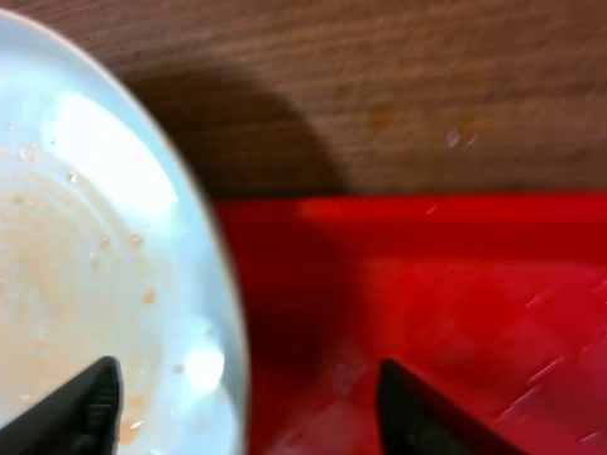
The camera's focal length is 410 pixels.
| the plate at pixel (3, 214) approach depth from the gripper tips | 5.6 centimetres |
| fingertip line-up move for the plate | Left 8.4 centimetres; up 1.7 centimetres |
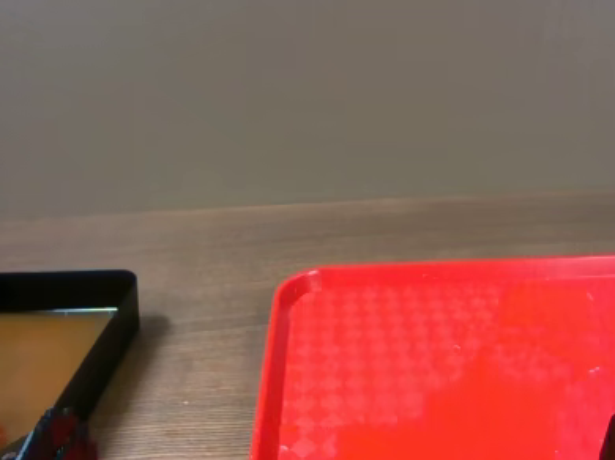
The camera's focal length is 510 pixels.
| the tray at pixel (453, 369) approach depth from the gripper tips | 21.4 centimetres |
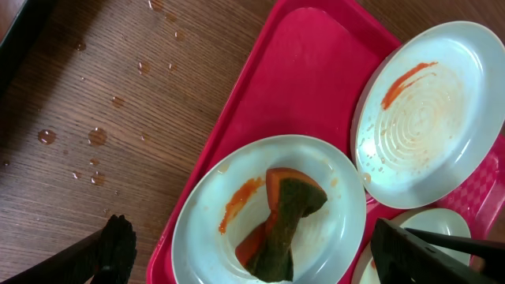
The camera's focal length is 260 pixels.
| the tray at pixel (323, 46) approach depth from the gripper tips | 16.6 centimetres |
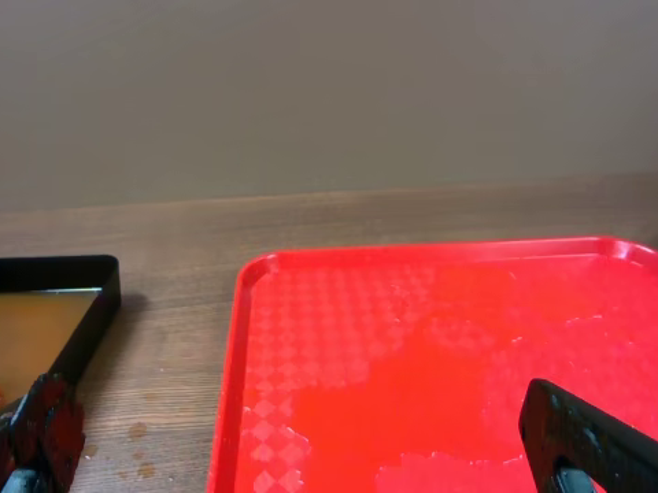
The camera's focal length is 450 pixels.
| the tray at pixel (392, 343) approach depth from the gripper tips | 21.2 centimetres |
